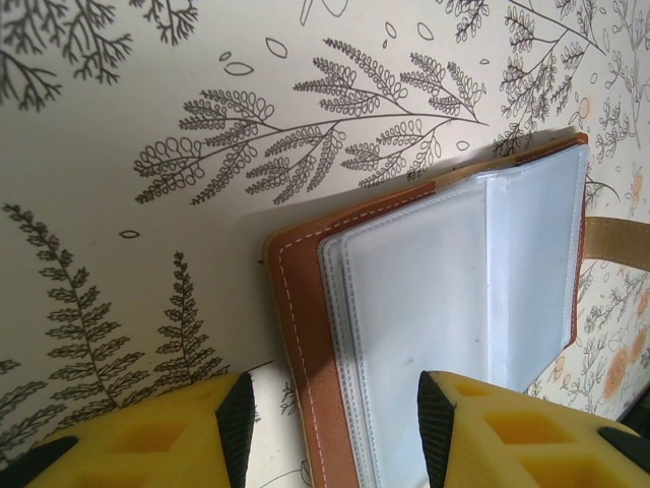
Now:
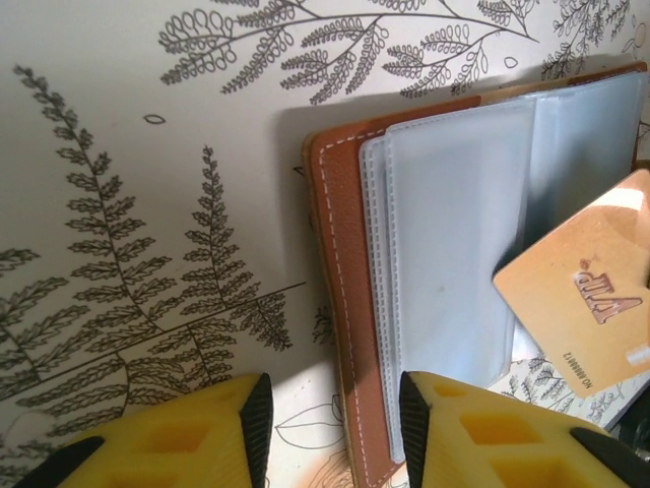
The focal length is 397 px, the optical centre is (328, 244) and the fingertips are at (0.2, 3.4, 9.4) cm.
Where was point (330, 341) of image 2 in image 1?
[296, 412]
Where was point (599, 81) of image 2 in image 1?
[543, 158]
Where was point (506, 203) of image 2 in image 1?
[469, 278]
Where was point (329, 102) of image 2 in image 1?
[292, 200]
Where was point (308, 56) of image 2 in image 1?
[271, 164]
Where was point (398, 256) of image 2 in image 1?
[362, 339]
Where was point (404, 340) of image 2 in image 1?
[374, 411]
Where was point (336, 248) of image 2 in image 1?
[297, 333]
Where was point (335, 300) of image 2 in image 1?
[297, 378]
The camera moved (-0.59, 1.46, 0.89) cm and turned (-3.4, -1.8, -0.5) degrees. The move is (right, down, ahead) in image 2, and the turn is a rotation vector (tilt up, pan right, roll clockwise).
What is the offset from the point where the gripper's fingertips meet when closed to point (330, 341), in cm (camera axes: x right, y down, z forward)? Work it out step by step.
In image 1: (296, 412)
Lens distortion: small
With the camera's turn undone = (296, 412) rotated by (3.4, 1.8, 0.5) degrees = (308, 384)
Disparity in y = 384 - 341 = 43 px
Pixels from centre = 384 - 244 = 140 px
Depth = (focal length * move down - pixels from centre * move ahead) / disparity = (397 * 1.46 - 140 * 0.89) / 43 = (579.62 - 124.6) / 43 = 455.02 / 43 = 10.6 cm
Right of the camera = (x - centre x) * depth / focal length = (330 - 328) * 10.6 / 397 = 0.1 cm
Down from the camera = (y - centre y) * depth / focal length = (341 - 244) * 10.6 / 397 = 2.6 cm
From the fingertips = (right, down, depth) - fingertips = (0.1, 2.6, 10.6) - (0.2, 3.4, 9.4) = (-0.1, -0.8, 1.2) cm
If I closed now, would that point be between the fingertips? maybe
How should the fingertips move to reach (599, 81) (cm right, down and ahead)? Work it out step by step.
In image 1: (543, 158)
Lens distortion: small
With the camera's turn undone = (543, 158) rotated by (3.4, 1.8, 0.5) degrees = (564, 133)
Disparity in y = 133 - 81 = 52 px
Pixels from centre = 133 - 244 = -111 px
Depth = (focal length * move down - pixels from centre * move ahead) / disparity = (397 * 1.46 - (-111) * 0.89) / 52 = (579.62 - (-98.79)) / 52 = 678.41 / 52 = 13.0 cm
Right of the camera ~ 9.0 cm
Down from the camera ~ -5.4 cm
From the fingertips = (right, down, depth) - fingertips = (9.0, -5.4, 13.0) - (0.2, 3.4, 9.4) = (8.8, -8.8, 3.6) cm
If I closed now, would that point be between the fingertips? no
